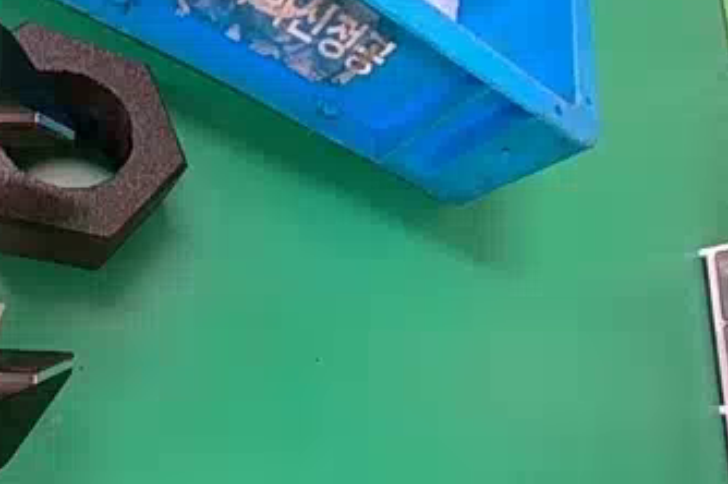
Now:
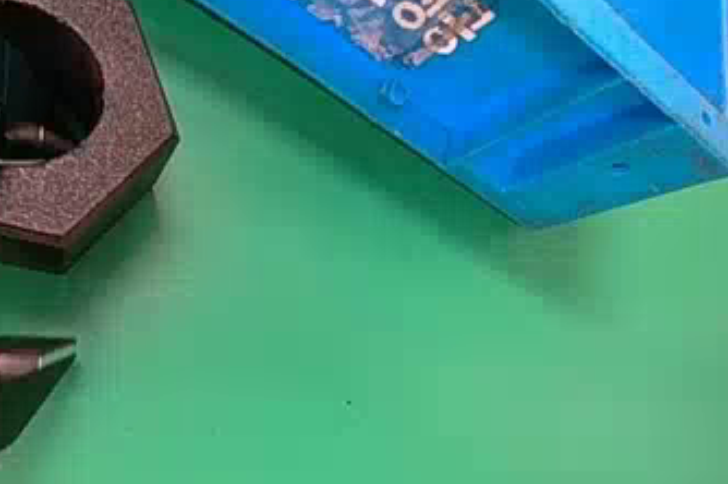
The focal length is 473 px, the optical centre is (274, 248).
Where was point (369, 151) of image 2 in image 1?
[313, 155]
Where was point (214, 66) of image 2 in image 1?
[180, 99]
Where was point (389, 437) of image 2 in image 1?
[352, 382]
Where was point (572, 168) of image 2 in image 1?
[472, 155]
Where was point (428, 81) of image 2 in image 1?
[355, 95]
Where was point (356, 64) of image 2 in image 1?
[293, 86]
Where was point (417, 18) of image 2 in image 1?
[338, 50]
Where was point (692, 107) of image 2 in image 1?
[546, 104]
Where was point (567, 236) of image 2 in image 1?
[484, 207]
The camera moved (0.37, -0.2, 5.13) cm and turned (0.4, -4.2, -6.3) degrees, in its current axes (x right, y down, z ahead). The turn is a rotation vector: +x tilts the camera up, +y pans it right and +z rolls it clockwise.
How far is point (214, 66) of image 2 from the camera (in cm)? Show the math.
Same point in image 1: (180, 99)
Lens distortion: small
Corrected for the turn = (180, 99) rotated by (-0.4, 4.2, 6.3) degrees = (232, 97)
Disparity in y = 97 - 66 = 31 px
Pixels from centre = 97 - 248 = -151 px
Depth = (focal length * move down - pixels from centre * move ahead) / disparity = (473 * (-0.2) - (-151) * 5.13) / 31 = (-94.6 - (-774.63)) / 31 = 680.03 / 31 = 21.9 cm
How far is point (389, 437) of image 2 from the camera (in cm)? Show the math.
Same point in image 1: (352, 382)
Lens distortion: small
Corrected for the turn = (352, 382) rotated by (-0.4, 4.2, 6.3) degrees = (373, 397)
Disparity in y = 397 - 437 = -40 px
Pixels from centre = 397 - 248 = 149 px
Depth = (focal length * move down - pixels from centre * move ahead) / disparity = (473 * (-0.2) - 149 * 5.13) / (-40) = (-94.6 - 764.37) / (-40) = -858.97 / (-40) = 21.5 cm
